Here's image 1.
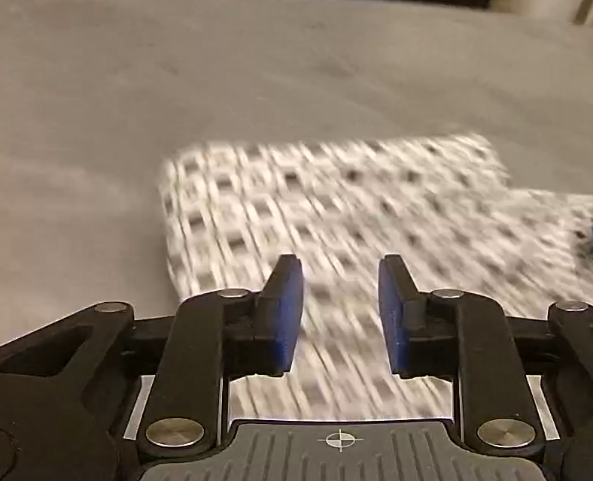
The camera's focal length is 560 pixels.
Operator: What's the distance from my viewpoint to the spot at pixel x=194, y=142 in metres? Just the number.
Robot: 0.353
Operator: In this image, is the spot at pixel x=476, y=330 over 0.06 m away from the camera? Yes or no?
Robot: Yes
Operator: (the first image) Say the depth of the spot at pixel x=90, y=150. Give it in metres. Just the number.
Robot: 0.325
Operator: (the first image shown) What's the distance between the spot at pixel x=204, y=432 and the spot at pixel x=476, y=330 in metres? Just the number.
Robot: 0.047
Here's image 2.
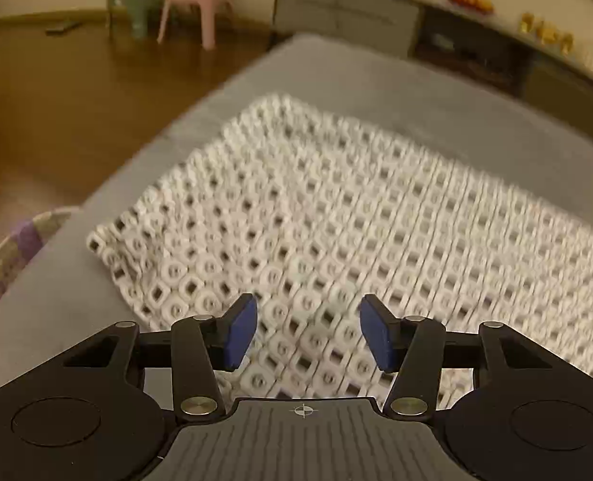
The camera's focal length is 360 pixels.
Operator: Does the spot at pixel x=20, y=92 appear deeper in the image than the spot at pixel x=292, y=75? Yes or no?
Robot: Yes
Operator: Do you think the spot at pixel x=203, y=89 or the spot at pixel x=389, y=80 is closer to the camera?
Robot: spot at pixel x=389, y=80
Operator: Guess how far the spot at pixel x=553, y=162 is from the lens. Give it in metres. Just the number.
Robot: 0.361
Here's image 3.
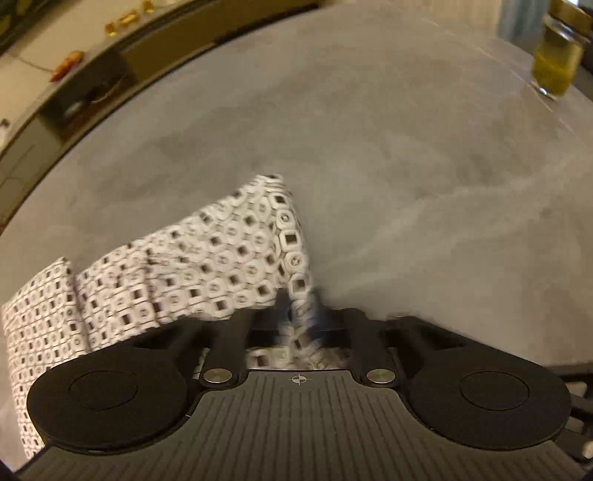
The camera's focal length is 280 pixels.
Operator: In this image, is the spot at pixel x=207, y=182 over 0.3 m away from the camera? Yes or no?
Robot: No
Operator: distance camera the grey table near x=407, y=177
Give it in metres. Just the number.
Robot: 0.215
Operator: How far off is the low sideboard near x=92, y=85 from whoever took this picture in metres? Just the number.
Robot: 1.025
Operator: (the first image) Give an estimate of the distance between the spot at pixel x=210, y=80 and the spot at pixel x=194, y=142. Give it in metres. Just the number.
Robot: 0.077
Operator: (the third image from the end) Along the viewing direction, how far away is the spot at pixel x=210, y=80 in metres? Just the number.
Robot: 0.405
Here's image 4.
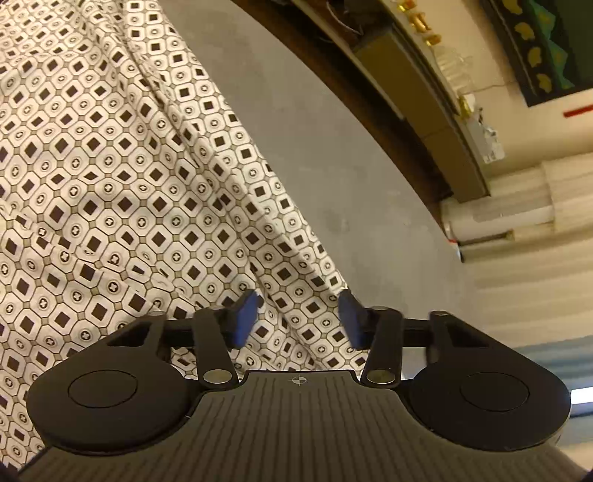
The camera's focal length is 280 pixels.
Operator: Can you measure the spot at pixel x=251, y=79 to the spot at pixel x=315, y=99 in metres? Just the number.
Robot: 0.084
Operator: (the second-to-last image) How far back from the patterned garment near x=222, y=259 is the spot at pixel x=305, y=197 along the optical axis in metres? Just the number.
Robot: 0.041
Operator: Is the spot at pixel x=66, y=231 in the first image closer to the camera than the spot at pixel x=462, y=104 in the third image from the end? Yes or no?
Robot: Yes
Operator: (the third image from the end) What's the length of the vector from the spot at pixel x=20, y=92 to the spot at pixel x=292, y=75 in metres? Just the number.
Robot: 1.798
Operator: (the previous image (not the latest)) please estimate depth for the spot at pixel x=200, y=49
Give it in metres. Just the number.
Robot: 1.143
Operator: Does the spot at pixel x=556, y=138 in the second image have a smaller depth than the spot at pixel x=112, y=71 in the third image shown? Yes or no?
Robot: Yes
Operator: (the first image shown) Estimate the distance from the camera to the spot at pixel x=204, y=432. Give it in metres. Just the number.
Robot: 0.068
